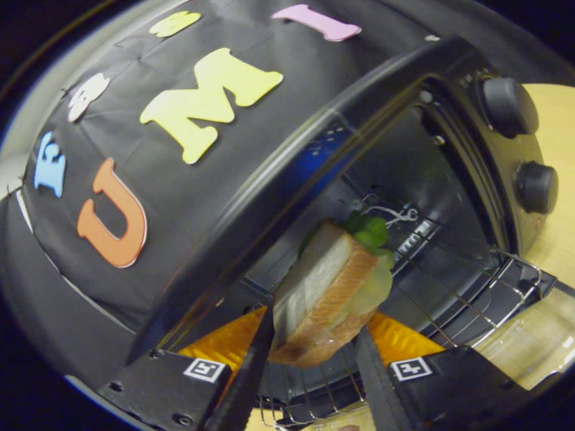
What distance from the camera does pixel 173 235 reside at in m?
0.512

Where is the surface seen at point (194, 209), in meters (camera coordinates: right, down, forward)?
(-0.229, -0.020, 0.507)

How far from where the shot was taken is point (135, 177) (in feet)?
1.646

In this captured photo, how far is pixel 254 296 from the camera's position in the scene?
0.946ft

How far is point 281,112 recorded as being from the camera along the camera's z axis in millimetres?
482

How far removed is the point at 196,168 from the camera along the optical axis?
49.8cm

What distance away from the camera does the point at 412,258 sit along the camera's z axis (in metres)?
0.230

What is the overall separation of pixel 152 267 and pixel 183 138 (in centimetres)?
40.3

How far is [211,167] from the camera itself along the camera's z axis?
498 millimetres

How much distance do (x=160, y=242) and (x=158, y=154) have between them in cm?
26.4

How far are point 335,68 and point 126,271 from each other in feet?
2.925

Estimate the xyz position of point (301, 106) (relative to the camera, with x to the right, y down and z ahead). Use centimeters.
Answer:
(2.5, -30.7, 47.9)

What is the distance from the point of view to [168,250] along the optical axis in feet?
1.695

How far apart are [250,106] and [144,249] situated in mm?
511
